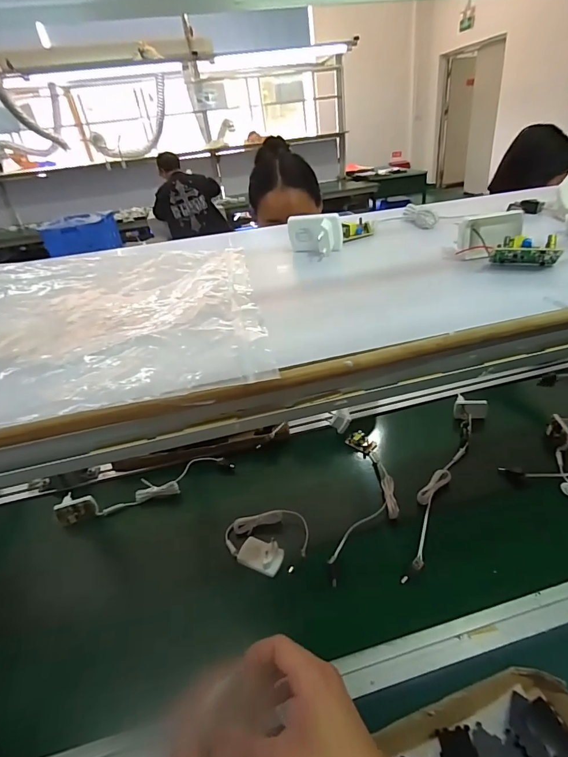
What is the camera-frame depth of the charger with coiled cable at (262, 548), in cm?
57.8
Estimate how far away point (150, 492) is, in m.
0.670
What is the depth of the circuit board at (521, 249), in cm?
34.6
